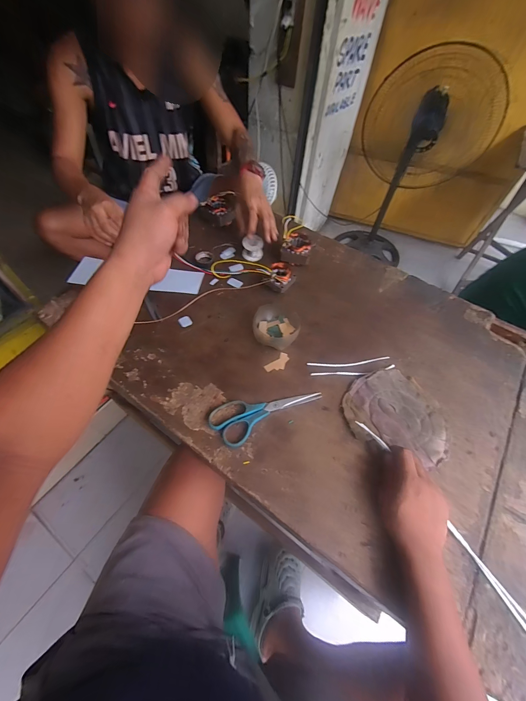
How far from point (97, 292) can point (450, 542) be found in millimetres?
570

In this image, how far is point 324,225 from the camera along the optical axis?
197.5cm

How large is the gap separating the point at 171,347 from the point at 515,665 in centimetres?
66.8

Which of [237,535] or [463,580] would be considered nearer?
[463,580]

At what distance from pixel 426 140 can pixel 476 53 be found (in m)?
0.275

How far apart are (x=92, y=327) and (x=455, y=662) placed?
0.517 meters

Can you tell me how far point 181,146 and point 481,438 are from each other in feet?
3.646

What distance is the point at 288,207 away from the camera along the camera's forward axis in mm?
1546

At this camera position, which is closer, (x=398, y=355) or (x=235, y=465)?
(x=235, y=465)

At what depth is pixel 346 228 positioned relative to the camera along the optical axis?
1.937 m

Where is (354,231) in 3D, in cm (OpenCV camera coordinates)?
(61.5, -80.1, 189.9)

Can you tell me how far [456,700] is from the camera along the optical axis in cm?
27.5

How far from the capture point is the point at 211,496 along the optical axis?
0.539 metres

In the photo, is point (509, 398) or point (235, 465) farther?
point (509, 398)

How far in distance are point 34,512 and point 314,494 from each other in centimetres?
103.3

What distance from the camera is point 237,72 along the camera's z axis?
4.234 feet

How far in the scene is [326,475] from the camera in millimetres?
449

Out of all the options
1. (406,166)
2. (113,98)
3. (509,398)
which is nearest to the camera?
(509,398)

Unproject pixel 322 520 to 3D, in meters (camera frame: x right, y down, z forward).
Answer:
(0.089, 0.253, 0.421)

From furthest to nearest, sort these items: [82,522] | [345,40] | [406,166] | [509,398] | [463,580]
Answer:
[406,166] → [345,40] → [82,522] → [509,398] → [463,580]

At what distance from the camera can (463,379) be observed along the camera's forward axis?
0.567 m

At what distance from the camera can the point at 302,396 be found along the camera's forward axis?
0.525 metres

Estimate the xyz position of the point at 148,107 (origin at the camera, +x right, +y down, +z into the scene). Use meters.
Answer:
(-0.335, -0.711, 0.825)
